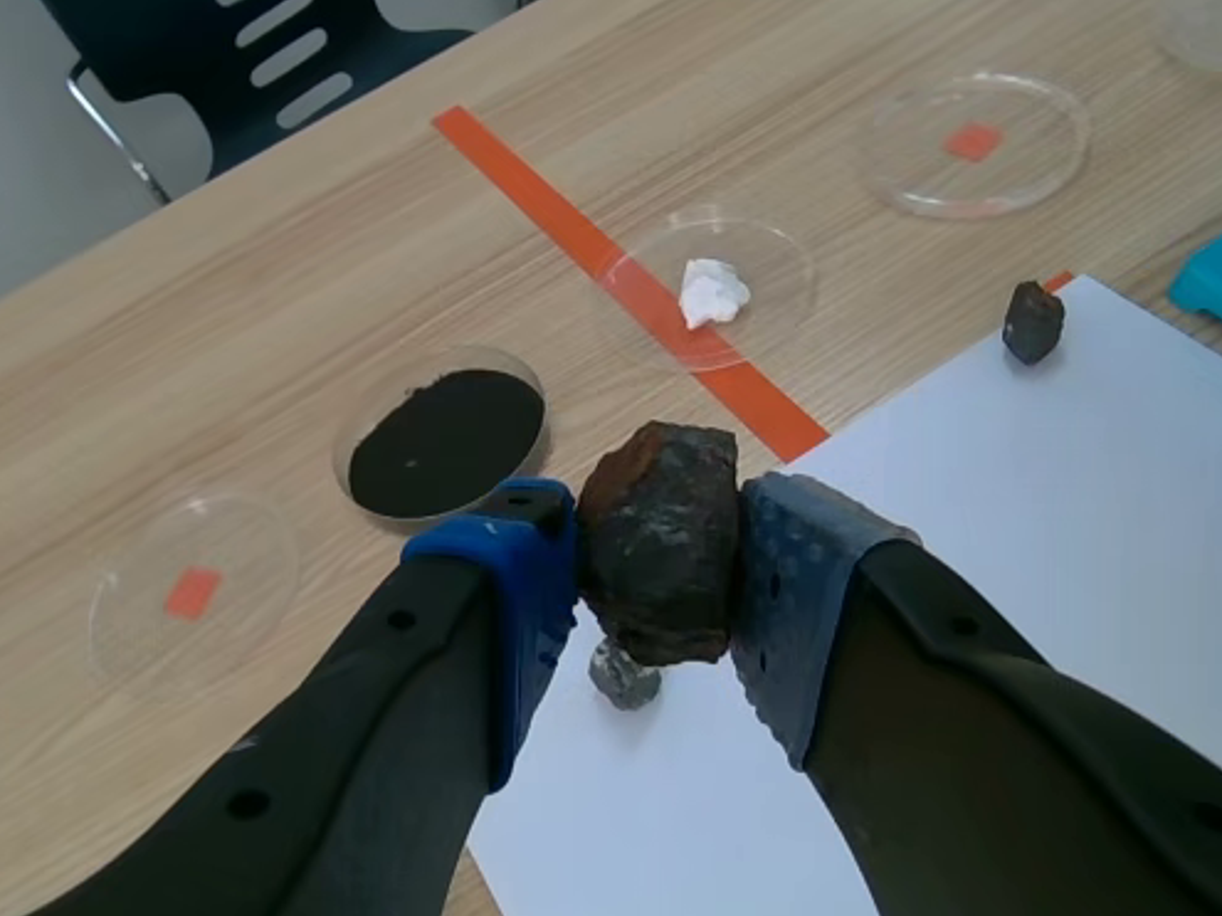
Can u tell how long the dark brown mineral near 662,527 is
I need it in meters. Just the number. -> 0.036
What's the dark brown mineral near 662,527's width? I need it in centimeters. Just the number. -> 2.3
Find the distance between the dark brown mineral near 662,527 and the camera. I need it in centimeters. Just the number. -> 13.6
